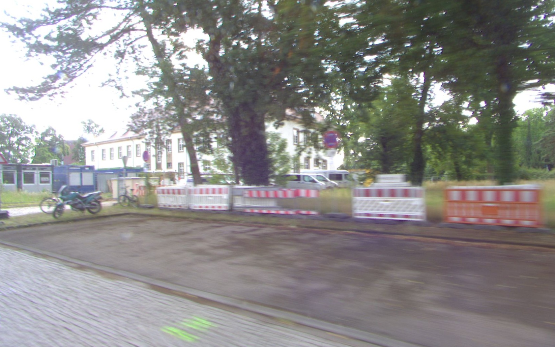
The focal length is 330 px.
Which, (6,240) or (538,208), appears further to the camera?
(6,240)

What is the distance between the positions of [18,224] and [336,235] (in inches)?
456

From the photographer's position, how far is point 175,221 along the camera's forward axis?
1267cm

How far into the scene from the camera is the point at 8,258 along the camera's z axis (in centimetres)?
742

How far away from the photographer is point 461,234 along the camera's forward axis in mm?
7994

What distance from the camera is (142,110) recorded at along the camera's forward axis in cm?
2357

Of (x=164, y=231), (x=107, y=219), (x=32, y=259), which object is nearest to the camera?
(x=32, y=259)

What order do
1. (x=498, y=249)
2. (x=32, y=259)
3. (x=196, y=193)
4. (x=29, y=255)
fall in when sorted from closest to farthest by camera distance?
(x=498, y=249) < (x=32, y=259) < (x=29, y=255) < (x=196, y=193)

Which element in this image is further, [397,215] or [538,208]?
[397,215]

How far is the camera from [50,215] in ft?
48.7

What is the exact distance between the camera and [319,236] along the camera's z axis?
28.4 ft

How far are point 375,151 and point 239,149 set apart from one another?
50.2ft

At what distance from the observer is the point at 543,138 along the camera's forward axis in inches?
3018

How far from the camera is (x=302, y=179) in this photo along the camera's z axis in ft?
97.7

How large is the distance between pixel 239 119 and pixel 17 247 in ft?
34.5

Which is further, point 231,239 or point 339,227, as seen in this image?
point 339,227

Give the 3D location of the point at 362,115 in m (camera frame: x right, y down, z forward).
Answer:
(4.62, -3.03, 17.77)

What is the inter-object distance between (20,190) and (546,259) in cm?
2945

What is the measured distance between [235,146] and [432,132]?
20.0 metres

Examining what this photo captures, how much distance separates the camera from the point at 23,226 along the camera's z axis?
1257cm

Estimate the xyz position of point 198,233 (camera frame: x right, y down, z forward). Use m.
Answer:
(-2.34, 1.70, 9.87)

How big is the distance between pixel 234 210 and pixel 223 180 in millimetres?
11837

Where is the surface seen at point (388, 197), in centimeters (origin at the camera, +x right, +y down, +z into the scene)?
(337, 69, 988)
